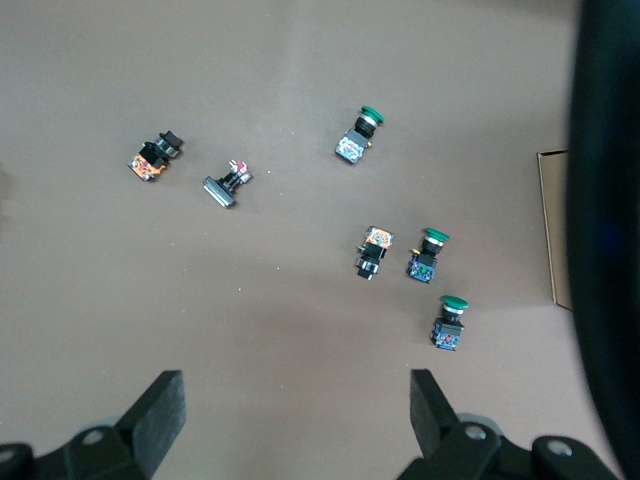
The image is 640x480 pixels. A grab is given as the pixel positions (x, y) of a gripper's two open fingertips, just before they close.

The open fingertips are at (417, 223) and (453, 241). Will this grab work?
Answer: Yes

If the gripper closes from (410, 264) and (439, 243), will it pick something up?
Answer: No

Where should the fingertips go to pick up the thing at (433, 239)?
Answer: [[409, 247], [440, 260]]

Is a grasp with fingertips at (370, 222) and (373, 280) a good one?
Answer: Yes

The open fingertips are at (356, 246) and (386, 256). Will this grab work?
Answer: Yes

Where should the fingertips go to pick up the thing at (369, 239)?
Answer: [[354, 246], [387, 258]]

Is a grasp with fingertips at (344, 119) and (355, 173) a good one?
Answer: Yes

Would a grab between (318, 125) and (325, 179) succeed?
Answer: No

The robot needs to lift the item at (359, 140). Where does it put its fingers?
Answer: [[343, 125], [376, 148]]

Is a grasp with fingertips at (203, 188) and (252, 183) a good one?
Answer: No

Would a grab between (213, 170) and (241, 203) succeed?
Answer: Yes

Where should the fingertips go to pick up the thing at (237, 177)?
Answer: [[210, 167], [244, 204]]

